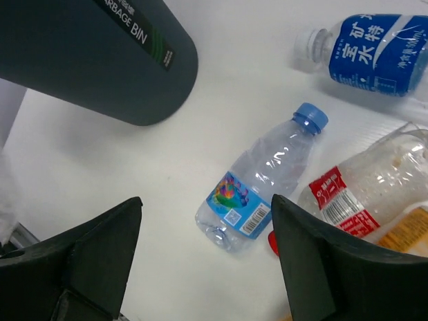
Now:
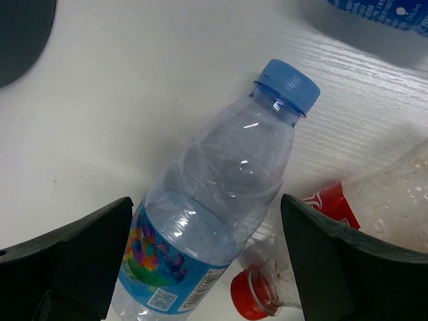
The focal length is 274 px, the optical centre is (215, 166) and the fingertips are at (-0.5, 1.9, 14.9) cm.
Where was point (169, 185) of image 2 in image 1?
[244, 159]
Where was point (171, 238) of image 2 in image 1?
[242, 181]
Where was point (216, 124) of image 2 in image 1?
[272, 132]
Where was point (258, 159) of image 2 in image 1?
[293, 150]
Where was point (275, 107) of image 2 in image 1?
[304, 124]
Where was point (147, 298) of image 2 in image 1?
[224, 214]
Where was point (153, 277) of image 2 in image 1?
[229, 202]
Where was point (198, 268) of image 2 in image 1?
[254, 199]
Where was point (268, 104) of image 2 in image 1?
[301, 123]
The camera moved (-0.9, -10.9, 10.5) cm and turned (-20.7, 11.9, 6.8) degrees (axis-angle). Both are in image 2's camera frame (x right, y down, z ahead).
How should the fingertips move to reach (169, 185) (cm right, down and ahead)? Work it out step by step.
Match in image 1: (244, 159)
Lens distortion: small
Without the rotation = (244, 159) rotated by (20.7, -11.9, -6.8) degrees = (179, 54)
Parallax in y = 54 - 185 = -131 px
Pixels from centre = 54 - 166 = -112 px
Depth = (focal length * move down - pixels from centre * move ahead) / parallax = (274 * (-10.9) - (-112) * 10.5) / (-131) = (-2986.6 - (-1176)) / (-131) = -1810.6 / (-131) = 13.8 cm
Right of the camera = (x - centre x) * depth / focal length = (169 - 215) * 13.8 / 274 = -2.3 cm
Down from the camera = (y - centre y) * depth / focal length = (185 - 166) * 13.8 / 274 = 1.0 cm
From the fingertips = (right, down, depth) - fingertips = (-2.3, 1.0, 13.8) - (-0.5, 1.9, 14.9) = (-1.8, -0.9, -1.1) cm
Is that point where the fingertips would close? maybe
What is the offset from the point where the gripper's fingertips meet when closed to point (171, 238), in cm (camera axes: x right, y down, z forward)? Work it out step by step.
Match in image 1: (242, 181)
Lens distortion: small
Without the rotation = (242, 181) rotated by (20.7, -11.9, -6.8) degrees = (180, 79)
Parallax in y = 79 - 238 = -159 px
Pixels from centre = 79 - 166 = -87 px
Depth = (focal length * move down - pixels from centre * move ahead) / parallax = (274 * (-10.9) - (-87) * 10.5) / (-159) = (-2986.6 - (-913.5)) / (-159) = -2073.1 / (-159) = 13.0 cm
Right of the camera = (x - centre x) * depth / focal length = (171 - 215) * 13.0 / 274 = -2.1 cm
Down from the camera = (y - centre y) * depth / focal length = (238 - 166) * 13.0 / 274 = 3.4 cm
From the fingertips = (right, down, depth) - fingertips = (-2.1, 3.4, 13.0) - (-0.5, 1.9, 14.9) = (-1.6, 1.5, -1.9) cm
Is that point where the fingertips would close? yes
